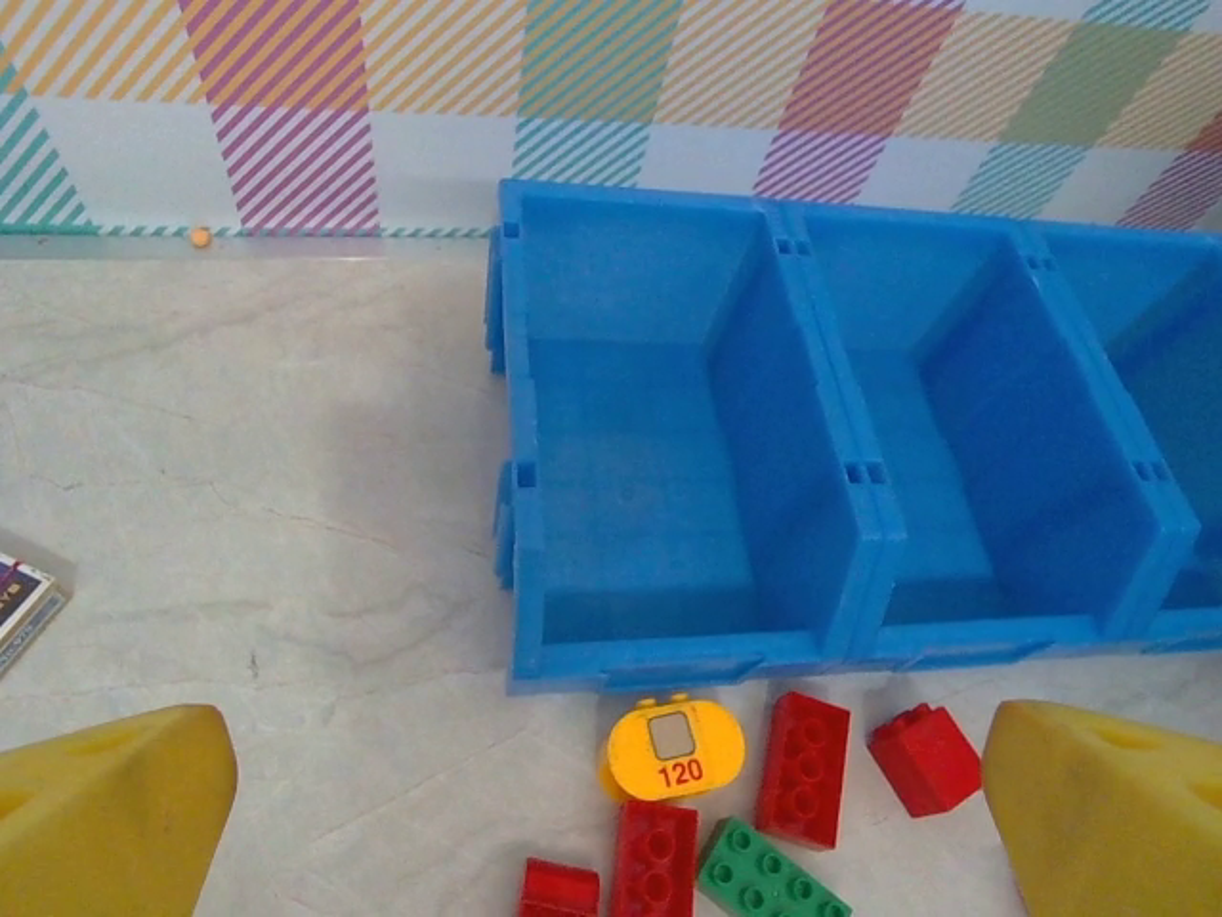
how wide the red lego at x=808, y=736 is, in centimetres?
approximately 3.7 centimetres
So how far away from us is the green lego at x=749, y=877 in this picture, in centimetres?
approximately 32.3 centimetres
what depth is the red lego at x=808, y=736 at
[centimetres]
approximately 35.9 centimetres
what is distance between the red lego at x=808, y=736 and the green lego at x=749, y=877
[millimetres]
approximately 70 millimetres
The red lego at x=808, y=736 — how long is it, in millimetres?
approximately 65 millimetres
